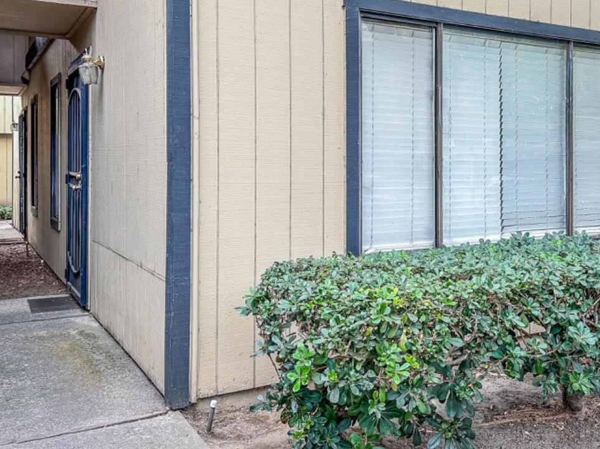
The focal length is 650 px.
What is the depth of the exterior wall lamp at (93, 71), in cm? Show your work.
Edges: (88, 53), (88, 85)
Real size ≈ 22.4 cm
Size in the image = 85 - 53 = 32 px
Depth = focal length × real size / size in the image = 650 × 22.4 / 32 = 455.0 cm
